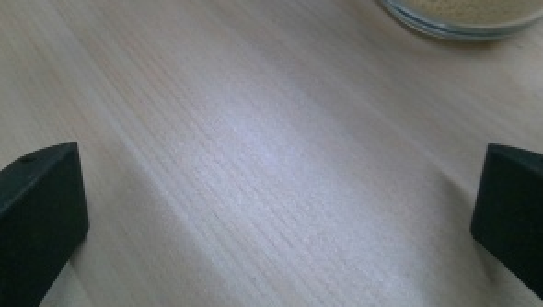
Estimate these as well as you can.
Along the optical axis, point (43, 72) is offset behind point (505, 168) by 2.2 inches.
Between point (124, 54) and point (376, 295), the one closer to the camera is point (376, 295).
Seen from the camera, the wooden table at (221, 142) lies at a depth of 5.6 inches.
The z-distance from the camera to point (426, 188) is 5.6 inches.
